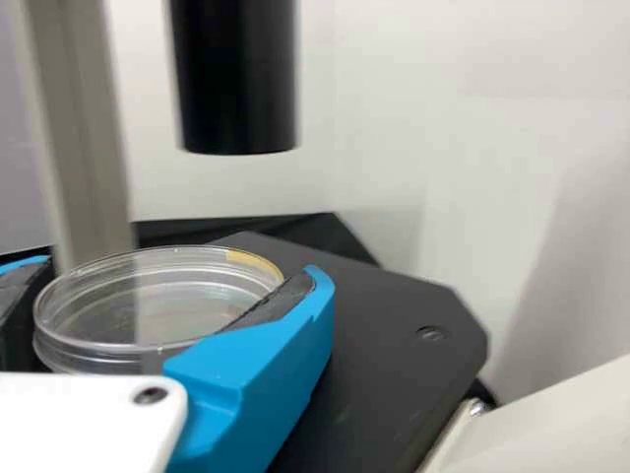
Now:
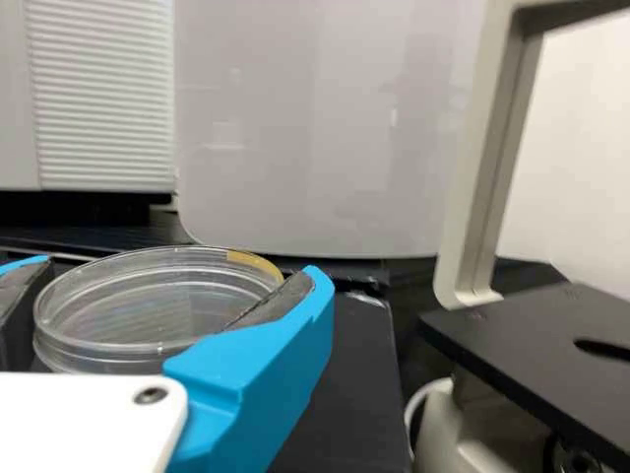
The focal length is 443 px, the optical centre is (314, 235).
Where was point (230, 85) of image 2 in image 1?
out of view
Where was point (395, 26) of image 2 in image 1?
out of view
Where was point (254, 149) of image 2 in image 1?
out of view
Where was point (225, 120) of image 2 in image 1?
out of view
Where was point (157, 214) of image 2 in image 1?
out of view
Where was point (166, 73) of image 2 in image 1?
out of view
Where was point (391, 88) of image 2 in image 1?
out of view
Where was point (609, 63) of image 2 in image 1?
out of view
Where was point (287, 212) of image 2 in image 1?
out of view
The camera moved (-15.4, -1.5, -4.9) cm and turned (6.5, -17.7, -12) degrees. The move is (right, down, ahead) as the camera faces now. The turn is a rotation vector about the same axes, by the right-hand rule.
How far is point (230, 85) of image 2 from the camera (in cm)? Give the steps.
Match in image 1: out of view, so can't triangulate
Depth ≈ 35.9 cm
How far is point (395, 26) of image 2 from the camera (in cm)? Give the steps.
Match in image 1: out of view, so can't triangulate
Depth ≈ 35.8 cm
